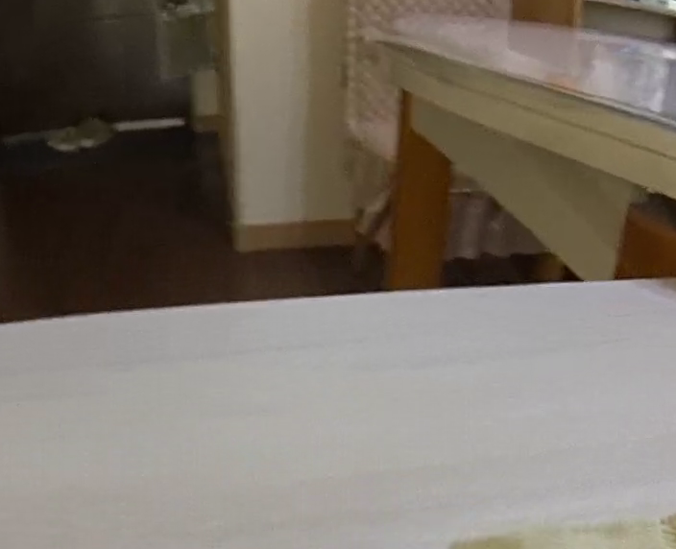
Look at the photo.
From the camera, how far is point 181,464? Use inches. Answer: around 10 inches
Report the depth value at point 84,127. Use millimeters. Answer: around 3067 millimeters
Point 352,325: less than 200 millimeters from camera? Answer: no
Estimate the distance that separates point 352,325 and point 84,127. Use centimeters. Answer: around 302 centimeters
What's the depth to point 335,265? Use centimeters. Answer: around 194 centimeters
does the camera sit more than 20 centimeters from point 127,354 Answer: yes
